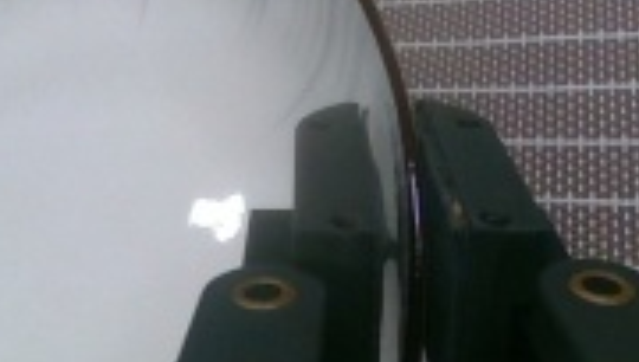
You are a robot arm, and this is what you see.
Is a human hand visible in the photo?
No, a human hand is not visible in the photo.
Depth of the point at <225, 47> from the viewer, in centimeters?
16.5
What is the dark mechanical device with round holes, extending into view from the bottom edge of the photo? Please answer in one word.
Gripper
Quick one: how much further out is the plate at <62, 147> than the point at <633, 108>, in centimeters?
2.7
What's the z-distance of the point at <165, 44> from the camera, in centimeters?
17.3
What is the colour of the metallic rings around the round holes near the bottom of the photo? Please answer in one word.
Gold
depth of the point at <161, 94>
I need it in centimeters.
17.6
